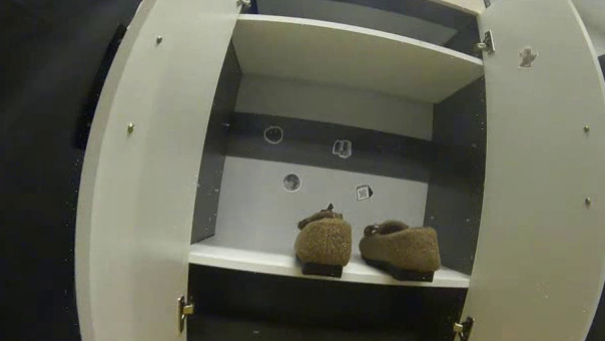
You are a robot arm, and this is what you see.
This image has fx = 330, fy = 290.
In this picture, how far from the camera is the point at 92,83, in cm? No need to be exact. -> The estimated depth of the point at 92,83 from the camera is 89 centimetres.
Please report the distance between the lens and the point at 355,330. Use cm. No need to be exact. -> The range from the camera to the point at 355,330 is 60 centimetres.
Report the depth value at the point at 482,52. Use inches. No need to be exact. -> In this image, the depth of the point at 482,52 is roughly 20 inches.
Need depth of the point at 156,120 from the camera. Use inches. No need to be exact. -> From the lens, the point at 156,120 is about 11 inches away.
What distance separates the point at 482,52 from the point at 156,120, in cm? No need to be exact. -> The direct distance between the point at 482,52 and the point at 156,120 works out to 58 centimetres.
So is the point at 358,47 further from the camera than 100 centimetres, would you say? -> No
